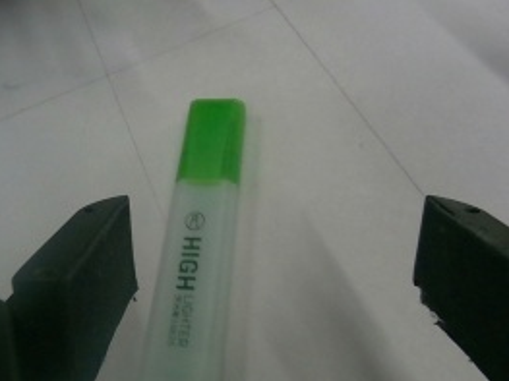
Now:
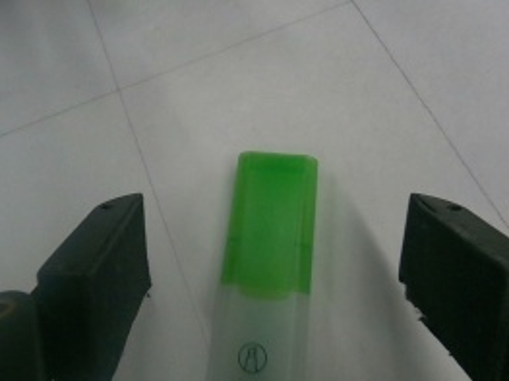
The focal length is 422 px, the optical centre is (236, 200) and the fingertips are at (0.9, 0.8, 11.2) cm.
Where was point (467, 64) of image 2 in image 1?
[355, 40]
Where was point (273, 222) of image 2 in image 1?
[210, 139]
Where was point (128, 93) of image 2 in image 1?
[115, 77]
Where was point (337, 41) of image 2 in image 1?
[264, 32]
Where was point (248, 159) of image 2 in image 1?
[195, 103]
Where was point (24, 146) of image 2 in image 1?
[37, 117]
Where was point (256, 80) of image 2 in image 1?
[206, 61]
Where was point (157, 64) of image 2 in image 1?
[136, 56]
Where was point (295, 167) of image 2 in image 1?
[226, 105]
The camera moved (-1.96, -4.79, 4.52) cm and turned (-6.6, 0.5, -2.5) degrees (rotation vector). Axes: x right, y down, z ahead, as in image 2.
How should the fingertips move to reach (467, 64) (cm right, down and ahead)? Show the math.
Match in image 1: (355, 40)
Lens distortion: small
Corrected for the turn = (355, 40) rotated by (6.6, -0.5, 2.5) degrees = (365, -12)
Disparity in x = 365 − 467 = -102 px
Pixels from centre = 365 − 236 = 129 px
Depth = (focal length × move right − pixels from centre × move ahead) ÷ disparity = (422 × (-1.96) − 129 × 4.52) ÷ (-102) = (-827.12 − 583.08) ÷ (-102) = -1410.2 ÷ (-102) = 13.8 cm
Right of the camera = (x − centre x) × depth ÷ focal length = (467 − 236) × 13.8 ÷ 422 = 7.6 cm
Down from the camera = (y − centre y) × depth ÷ focal length = (64 − 200) × 13.8 ÷ 422 = -4.4 cm
From the fingertips = (right, down, depth) − fingertips = (7.6, -4.4, 13.8) − (0.9, 0.8, 11.2) = (6.7, -5.2, 2.6) cm
Between the fingers? no
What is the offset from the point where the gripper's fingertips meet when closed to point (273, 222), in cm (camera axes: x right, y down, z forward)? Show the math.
Match in image 1: (210, 139)
Lens distortion: small
Corrected for the turn = (210, 139) rotated by (6.6, -0.5, 2.5) degrees = (209, 87)
Disparity in y = 87 − 222 = -135 px
Pixels from centre = 87 − 200 = -113 px
Depth = (focal length × move down − pixels from centre × move ahead) ÷ disparity = (422 × (-4.79) − (-113) × 4.52) ÷ (-135) = (-2021.38 − (-510.76)) ÷ (-135) = -1510.62 ÷ (-135) = 11.2 cm
Right of the camera = (x − centre x) × depth ÷ focal length = (273 − 236) × 11.2 ÷ 422 = 1.0 cm
Down from the camera = (y − centre y) × depth ÷ focal length = (222 − 200) × 11.2 ÷ 422 = 0.6 cm
From the fingertips = (right, down, depth) − fingertips = (1.0, 0.6, 11.2) − (0.9, 0.8, 11.2) = (0.1, -0.2, 0.0) cm
Between the fingers? yes
